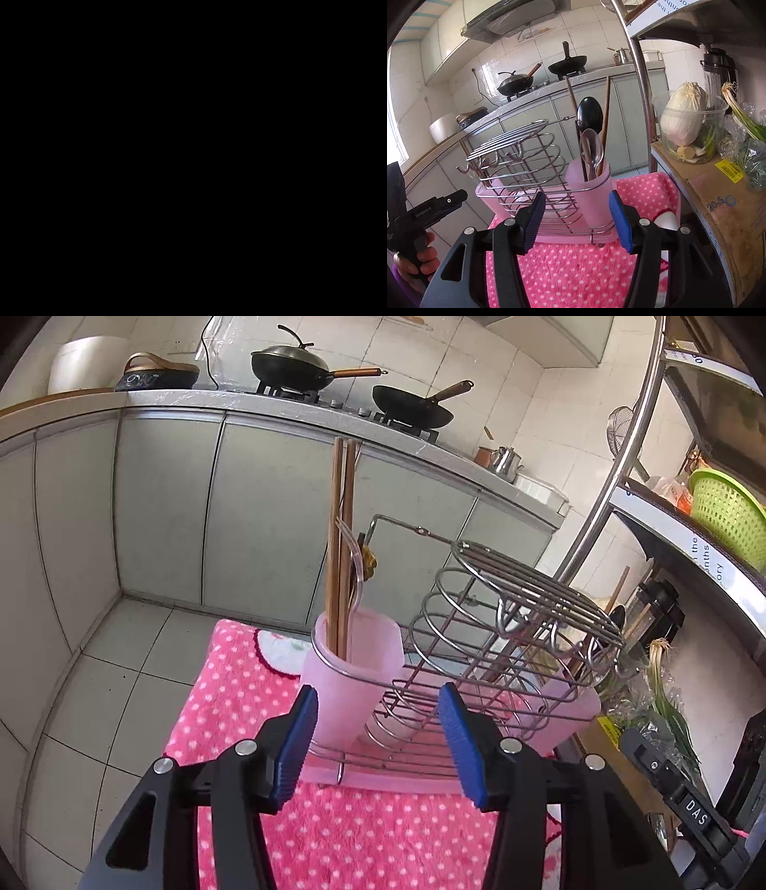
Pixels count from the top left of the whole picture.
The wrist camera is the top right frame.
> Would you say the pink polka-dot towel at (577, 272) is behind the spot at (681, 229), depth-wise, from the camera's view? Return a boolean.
True
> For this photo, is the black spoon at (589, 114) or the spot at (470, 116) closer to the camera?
black spoon at (589, 114)
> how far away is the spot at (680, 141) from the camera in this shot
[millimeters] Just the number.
295
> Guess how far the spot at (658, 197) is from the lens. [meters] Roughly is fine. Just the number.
0.28
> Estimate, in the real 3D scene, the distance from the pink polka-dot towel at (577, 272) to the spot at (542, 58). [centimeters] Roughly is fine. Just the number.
153
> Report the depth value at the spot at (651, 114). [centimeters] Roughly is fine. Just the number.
41
